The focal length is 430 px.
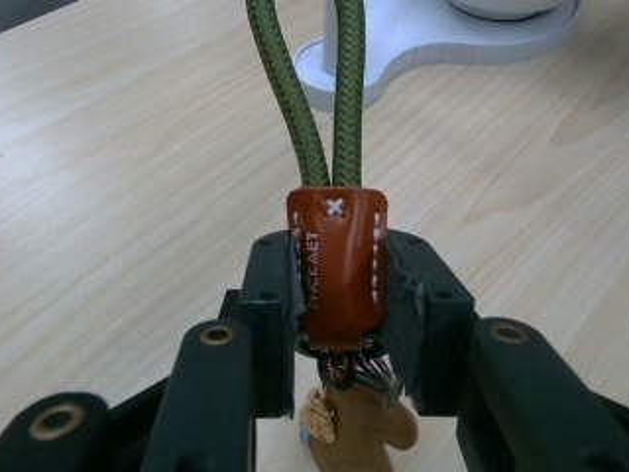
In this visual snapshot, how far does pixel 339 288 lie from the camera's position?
87 millimetres

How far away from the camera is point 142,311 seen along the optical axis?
19.1 cm

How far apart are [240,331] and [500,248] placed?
176mm

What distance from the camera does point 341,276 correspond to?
3.41 inches

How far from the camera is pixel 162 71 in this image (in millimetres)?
282

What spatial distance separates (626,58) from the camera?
0.301 metres

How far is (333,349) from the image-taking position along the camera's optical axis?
0.091 m

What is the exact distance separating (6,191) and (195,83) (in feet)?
0.421

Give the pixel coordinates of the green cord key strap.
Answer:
(337, 266)

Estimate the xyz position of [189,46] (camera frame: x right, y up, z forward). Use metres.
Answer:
(-0.089, 0.135, 0.299)

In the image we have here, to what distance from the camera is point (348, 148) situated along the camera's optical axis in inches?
3.51

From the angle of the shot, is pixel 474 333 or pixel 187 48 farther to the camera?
pixel 187 48

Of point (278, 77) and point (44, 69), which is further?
point (44, 69)

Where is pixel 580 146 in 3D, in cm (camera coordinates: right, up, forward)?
(15.5, 5.2, 25.2)

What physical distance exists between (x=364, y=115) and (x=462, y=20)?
10.6 centimetres

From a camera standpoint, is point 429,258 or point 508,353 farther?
point 429,258

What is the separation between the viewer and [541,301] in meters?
0.197

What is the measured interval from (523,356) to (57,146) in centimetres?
26.6
